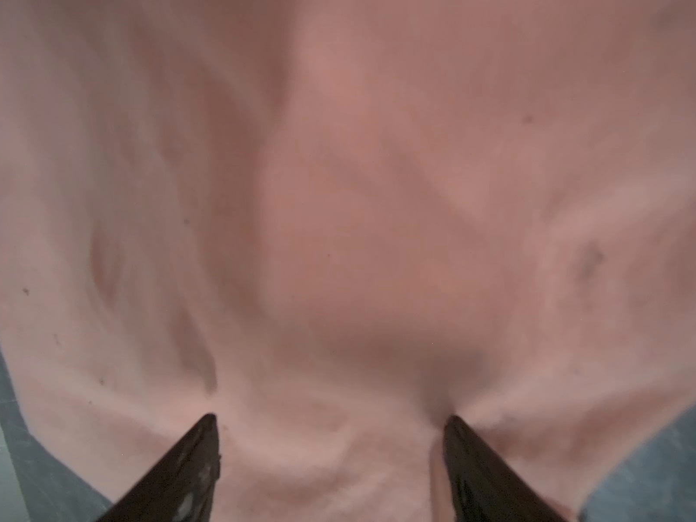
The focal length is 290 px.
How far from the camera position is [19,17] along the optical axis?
0.085 m

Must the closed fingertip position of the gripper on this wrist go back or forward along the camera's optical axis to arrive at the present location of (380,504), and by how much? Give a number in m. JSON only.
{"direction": "forward", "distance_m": 0.024}

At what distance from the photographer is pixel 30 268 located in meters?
0.112

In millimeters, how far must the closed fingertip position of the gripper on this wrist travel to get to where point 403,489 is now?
46

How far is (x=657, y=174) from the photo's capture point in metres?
0.068

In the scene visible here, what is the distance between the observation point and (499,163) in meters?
0.075

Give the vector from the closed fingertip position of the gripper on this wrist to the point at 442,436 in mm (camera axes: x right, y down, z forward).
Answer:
(39, 7, 11)

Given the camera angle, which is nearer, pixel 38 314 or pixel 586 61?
pixel 586 61

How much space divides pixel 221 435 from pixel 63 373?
0.253 ft

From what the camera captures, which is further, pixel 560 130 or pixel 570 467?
pixel 570 467

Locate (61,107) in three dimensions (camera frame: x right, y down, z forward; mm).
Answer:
(-95, -48, 92)

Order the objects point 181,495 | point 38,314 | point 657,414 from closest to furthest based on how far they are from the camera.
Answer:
point 181,495
point 657,414
point 38,314

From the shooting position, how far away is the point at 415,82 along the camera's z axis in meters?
0.073

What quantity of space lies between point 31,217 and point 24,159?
20 mm

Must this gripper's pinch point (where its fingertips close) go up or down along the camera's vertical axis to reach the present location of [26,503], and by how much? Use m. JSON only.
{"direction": "down", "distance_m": 0.185}

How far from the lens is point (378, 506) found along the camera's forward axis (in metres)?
0.118

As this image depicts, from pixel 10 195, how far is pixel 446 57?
0.511 ft

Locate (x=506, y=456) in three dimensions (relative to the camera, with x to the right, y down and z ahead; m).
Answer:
(0.054, 0.063, 0.104)

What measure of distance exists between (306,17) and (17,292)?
154 millimetres

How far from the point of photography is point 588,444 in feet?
0.325

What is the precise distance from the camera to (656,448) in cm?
9.5

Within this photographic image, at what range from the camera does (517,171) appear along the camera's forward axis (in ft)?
0.244

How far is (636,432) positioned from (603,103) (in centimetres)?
9.2

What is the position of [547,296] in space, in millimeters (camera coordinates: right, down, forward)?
(55, 9, 84)

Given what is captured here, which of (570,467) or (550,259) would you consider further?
(570,467)

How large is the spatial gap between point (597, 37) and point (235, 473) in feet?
0.595

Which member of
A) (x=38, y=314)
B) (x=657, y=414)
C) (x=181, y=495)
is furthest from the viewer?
(x=38, y=314)
